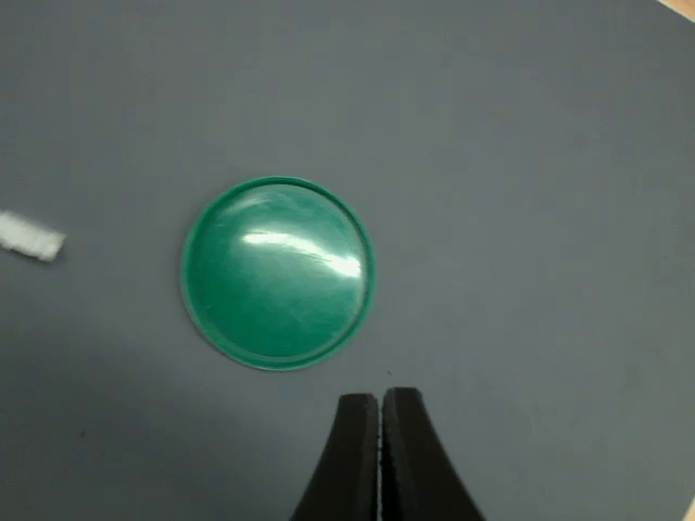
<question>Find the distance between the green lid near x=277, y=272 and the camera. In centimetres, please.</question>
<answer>About 30.0 centimetres.</answer>
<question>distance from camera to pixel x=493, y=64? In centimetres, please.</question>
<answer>About 31.3 centimetres.</answer>
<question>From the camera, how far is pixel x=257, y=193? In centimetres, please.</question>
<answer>About 30.2 centimetres.</answer>
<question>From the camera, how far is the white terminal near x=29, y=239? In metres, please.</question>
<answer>About 0.288 metres.</answer>
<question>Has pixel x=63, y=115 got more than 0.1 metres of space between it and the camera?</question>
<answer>Yes.</answer>
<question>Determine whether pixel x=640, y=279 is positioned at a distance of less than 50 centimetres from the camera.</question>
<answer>Yes.</answer>
